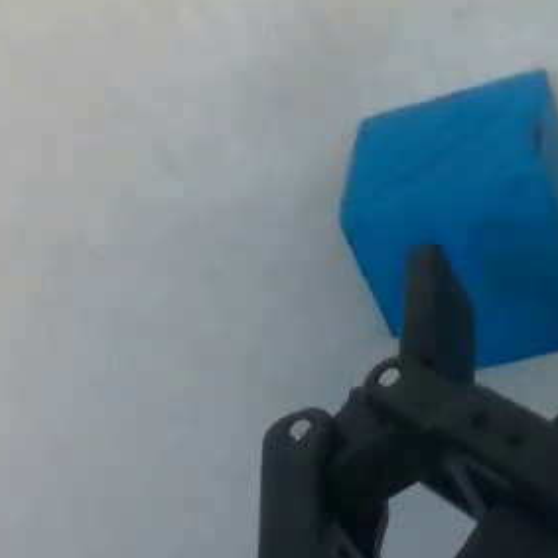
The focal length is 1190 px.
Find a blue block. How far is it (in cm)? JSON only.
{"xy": [472, 172], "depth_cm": 25.4}
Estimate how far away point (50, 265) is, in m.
0.339
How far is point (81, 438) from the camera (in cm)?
38.0
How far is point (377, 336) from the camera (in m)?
0.346
